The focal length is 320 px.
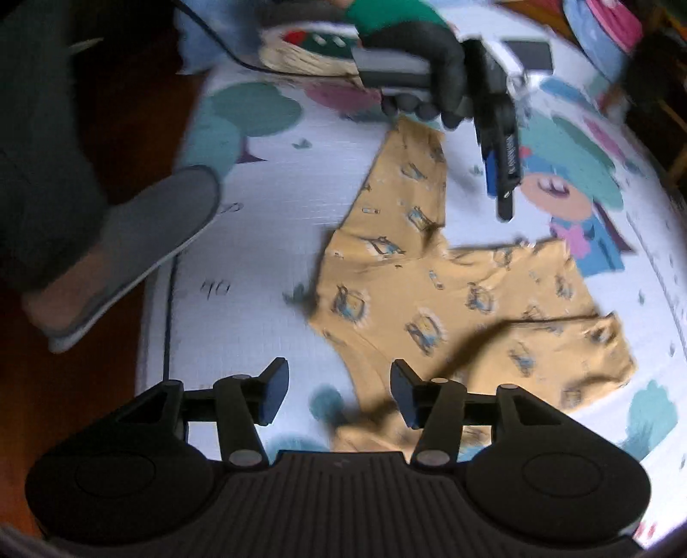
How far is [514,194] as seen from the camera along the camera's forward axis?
0.39 metres

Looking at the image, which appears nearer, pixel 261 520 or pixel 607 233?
pixel 261 520

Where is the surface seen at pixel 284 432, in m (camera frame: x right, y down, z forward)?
(-0.042, 0.110, 0.233)

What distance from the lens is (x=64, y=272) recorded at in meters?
0.22

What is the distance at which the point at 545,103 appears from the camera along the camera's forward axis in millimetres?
596

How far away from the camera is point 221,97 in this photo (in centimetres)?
44.7

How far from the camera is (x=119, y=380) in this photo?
0.24 m

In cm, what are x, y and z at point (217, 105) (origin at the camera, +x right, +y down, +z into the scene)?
(-19.8, -30.6, 43.5)

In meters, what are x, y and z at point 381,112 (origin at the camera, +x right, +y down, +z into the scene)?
(0.069, -0.284, 0.448)

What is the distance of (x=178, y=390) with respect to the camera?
0.268 feet

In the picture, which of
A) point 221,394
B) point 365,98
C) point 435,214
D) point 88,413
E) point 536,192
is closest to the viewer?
point 221,394

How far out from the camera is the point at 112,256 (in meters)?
0.25

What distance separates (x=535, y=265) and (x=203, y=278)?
0.36 meters

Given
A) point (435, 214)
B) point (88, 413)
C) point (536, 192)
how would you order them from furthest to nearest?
point (536, 192) > point (435, 214) > point (88, 413)

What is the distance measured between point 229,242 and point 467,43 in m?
0.29

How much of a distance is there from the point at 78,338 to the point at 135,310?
7.9 cm

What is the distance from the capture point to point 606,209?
0.41 meters

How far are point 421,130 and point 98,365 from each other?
50.3cm

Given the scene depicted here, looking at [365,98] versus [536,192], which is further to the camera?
[365,98]

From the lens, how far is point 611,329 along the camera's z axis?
27.5cm

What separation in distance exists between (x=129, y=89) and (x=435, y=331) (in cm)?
77.5

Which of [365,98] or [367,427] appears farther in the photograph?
[365,98]

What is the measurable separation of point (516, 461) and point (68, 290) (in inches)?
13.96
